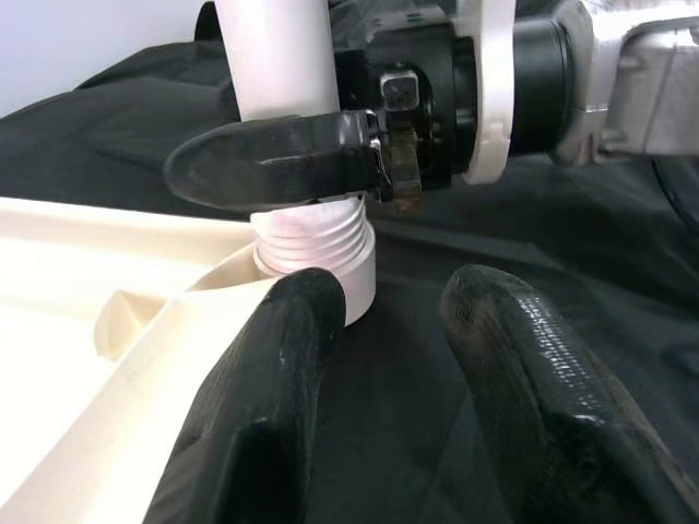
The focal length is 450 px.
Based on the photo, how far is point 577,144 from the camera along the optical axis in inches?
5.97

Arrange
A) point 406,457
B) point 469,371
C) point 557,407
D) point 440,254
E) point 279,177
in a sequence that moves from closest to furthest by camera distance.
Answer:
point 557,407, point 469,371, point 279,177, point 406,457, point 440,254

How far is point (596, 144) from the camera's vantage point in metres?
0.152

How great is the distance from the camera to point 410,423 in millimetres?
187

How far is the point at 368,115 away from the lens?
133 millimetres

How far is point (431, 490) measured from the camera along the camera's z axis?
16.6 centimetres

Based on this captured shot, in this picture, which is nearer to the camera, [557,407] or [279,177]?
[557,407]

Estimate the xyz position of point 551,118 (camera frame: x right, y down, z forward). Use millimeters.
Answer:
(66, -48, 146)

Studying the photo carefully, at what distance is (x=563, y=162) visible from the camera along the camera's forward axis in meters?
0.164

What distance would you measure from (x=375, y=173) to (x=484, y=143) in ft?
0.122

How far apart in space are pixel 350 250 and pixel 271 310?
11.4 centimetres

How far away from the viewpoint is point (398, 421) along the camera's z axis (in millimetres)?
188

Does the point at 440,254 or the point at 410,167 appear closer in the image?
the point at 410,167

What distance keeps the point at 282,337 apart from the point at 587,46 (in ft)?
0.427

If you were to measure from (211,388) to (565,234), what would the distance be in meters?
0.242

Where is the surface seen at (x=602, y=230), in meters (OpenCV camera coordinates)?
(0.144, -0.019, 0.256)

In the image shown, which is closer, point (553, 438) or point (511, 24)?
point (553, 438)

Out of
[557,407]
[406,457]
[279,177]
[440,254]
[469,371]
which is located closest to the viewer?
[557,407]

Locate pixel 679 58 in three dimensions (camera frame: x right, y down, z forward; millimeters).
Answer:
(98, -61, 132)

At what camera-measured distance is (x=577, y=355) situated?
6.3 centimetres

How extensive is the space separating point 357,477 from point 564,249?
0.544ft

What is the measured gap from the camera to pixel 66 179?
0.346 m

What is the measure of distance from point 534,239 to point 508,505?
8.16 inches
